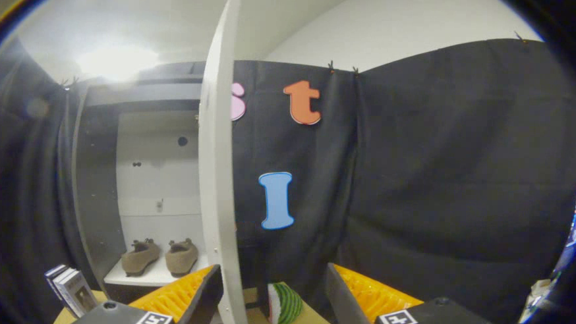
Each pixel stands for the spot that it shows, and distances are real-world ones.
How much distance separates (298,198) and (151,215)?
0.652 meters

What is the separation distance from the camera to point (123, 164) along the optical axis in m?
0.626

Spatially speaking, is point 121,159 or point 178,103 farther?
point 121,159

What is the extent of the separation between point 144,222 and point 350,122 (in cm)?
105.8

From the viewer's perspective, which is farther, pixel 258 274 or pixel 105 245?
pixel 258 274

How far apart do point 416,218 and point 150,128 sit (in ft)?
3.629

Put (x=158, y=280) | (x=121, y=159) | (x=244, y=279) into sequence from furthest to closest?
(x=244, y=279)
(x=121, y=159)
(x=158, y=280)

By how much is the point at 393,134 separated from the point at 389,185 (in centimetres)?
26.4

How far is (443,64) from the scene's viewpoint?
0.640m

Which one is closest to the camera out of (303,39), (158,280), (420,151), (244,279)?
(158,280)

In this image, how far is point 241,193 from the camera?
947 millimetres

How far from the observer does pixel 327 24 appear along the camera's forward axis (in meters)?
1.452

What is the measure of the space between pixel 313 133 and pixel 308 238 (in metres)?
0.591

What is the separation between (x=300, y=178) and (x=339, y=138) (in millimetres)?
301

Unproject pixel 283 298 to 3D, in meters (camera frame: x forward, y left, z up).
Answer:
(0.637, 0.014, -0.567)

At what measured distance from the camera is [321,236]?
1024mm

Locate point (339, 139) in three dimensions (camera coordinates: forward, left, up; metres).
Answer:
(1.042, -0.251, 0.128)

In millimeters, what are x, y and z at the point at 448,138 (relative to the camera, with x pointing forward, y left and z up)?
(649, -604, 120)

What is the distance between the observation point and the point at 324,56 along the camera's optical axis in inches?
57.62

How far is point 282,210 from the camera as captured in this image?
983mm

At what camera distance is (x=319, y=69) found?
3.532ft

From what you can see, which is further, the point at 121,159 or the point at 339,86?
the point at 339,86

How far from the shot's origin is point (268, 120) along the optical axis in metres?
0.992
